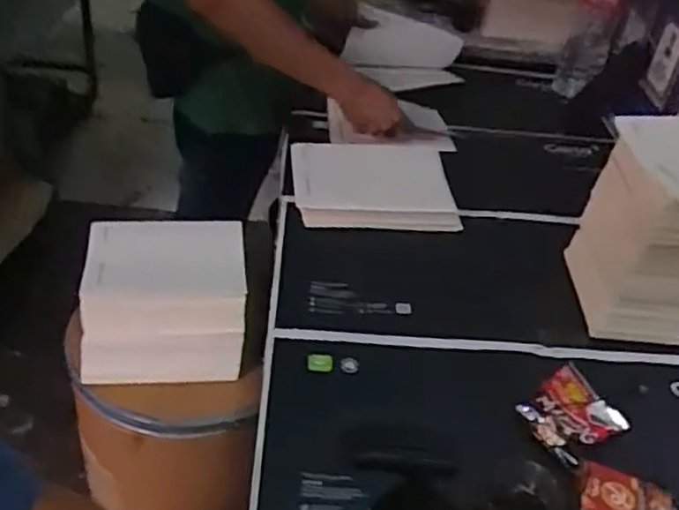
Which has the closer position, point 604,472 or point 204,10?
point 604,472

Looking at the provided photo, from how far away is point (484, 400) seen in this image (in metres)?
0.76

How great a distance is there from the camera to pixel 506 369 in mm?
806

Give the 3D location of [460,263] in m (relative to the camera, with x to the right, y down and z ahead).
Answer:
(0.181, 0.013, 1.054)

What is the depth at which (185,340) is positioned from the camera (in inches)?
41.23

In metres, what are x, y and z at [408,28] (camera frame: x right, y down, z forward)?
(0.147, -0.482, 1.500)

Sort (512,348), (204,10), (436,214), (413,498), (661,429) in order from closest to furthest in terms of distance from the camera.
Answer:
(413,498)
(661,429)
(512,348)
(436,214)
(204,10)

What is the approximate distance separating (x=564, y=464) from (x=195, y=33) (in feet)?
3.47

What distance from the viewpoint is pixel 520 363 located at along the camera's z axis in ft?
2.69

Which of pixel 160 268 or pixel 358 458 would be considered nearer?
pixel 358 458

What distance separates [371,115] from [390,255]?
0.871ft

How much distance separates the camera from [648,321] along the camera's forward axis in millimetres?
848

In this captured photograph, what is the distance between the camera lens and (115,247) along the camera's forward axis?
1087mm

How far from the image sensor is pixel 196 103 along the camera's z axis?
4.870 ft

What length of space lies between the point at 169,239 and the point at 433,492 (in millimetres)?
614

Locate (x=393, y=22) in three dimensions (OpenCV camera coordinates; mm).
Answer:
(116, -499, 1513)

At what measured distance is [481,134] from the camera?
4.125 feet

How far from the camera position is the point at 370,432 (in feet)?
2.35

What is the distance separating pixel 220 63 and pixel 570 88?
77.5 centimetres

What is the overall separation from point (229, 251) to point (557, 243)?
0.49 meters

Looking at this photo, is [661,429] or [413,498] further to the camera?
[661,429]

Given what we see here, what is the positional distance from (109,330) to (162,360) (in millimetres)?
90

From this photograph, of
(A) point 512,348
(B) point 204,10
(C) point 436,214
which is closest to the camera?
(A) point 512,348
